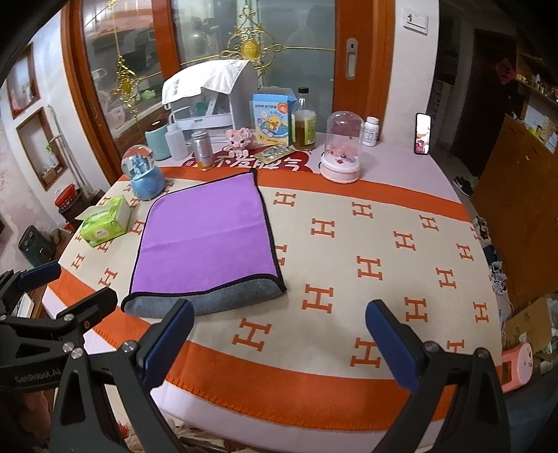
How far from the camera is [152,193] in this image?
1.612 ft

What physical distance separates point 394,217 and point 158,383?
0.487 meters

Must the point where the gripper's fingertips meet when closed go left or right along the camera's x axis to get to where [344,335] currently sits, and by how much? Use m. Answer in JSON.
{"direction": "right", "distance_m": 0.094}

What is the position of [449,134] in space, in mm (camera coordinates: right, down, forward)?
(2504, -1552, 2111)

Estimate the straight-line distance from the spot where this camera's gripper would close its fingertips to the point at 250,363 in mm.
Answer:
196

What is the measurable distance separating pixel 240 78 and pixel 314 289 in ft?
2.141

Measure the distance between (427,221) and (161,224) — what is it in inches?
24.42

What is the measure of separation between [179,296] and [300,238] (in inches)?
9.47

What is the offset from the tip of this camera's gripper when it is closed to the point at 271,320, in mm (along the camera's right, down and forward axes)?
(-14, 84, 176)

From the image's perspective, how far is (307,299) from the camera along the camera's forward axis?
324 millimetres

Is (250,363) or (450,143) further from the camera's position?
(450,143)

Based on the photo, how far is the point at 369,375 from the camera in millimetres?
239

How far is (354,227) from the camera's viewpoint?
1.354ft

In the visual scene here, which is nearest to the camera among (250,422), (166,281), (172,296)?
(250,422)

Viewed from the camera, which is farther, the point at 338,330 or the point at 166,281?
the point at 166,281

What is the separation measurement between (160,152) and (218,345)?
668mm

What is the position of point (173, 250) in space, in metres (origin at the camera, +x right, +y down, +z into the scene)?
(-0.212, 0.022, 0.388)

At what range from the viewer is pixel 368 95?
1.864 feet

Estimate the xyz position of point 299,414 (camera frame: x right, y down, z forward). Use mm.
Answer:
(26, 232, 212)

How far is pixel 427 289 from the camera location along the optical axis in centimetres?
31.3

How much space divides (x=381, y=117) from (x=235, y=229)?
2.111ft

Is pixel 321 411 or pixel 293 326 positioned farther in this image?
pixel 293 326

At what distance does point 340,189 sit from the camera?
0.491 metres

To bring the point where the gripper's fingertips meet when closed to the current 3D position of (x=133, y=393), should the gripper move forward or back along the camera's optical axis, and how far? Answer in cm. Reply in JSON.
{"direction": "back", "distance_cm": 8.6}

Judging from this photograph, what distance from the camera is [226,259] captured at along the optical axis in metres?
0.372

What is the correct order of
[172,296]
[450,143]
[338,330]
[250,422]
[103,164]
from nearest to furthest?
[250,422]
[338,330]
[172,296]
[103,164]
[450,143]

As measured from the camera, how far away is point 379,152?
618 mm
